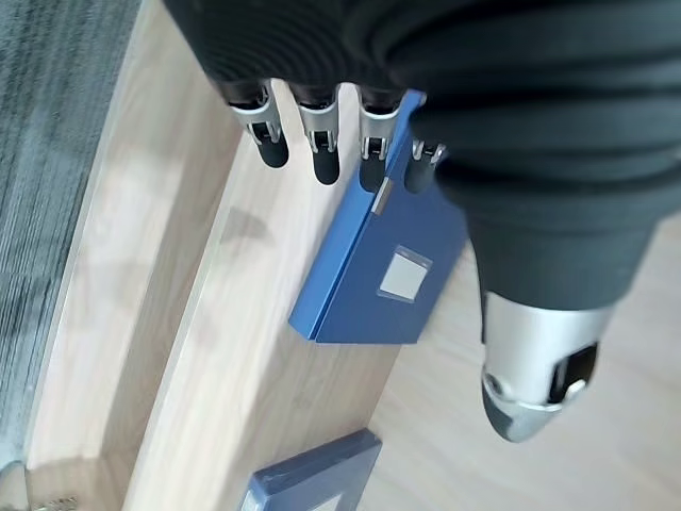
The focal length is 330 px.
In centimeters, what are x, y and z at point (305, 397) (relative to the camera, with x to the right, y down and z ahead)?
(-5.0, 14.7, 39.6)

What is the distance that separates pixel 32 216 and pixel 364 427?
605mm

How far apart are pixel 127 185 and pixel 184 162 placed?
0.094 m

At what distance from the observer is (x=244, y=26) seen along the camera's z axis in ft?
0.212

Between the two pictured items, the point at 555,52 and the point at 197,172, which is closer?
the point at 555,52

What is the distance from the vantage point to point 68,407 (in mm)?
576

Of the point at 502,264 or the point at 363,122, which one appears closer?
the point at 502,264

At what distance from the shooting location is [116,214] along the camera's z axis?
1.713ft

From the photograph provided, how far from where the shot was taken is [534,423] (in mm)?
94

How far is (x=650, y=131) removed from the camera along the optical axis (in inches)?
2.07

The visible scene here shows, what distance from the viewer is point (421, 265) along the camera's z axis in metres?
0.405

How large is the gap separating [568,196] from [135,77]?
599 mm

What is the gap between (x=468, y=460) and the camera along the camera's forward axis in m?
0.440

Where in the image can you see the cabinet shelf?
(229,352)

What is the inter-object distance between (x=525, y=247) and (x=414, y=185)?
11.4cm

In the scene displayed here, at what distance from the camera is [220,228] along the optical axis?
253 millimetres

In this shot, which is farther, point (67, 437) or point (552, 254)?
point (67, 437)

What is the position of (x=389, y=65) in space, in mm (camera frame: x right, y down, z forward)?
(8, -38, 61)
